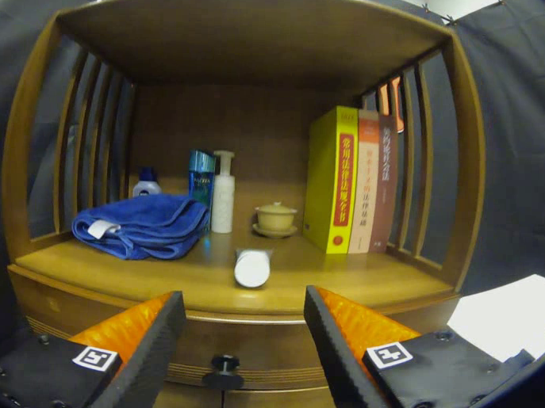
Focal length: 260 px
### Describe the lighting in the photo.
The lighting is fairly dim inside the shelf, with brighter light falling on its front part.

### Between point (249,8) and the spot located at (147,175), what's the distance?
Best guess: 43.5cm.

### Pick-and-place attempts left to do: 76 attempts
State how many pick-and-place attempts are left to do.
There are 76 attempts left to do.

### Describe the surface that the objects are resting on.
The objects are resting on a smooth brown wooden shelf with slatted sides.

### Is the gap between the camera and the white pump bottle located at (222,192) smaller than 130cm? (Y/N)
Y

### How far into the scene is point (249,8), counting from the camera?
It's about 24.3cm away.

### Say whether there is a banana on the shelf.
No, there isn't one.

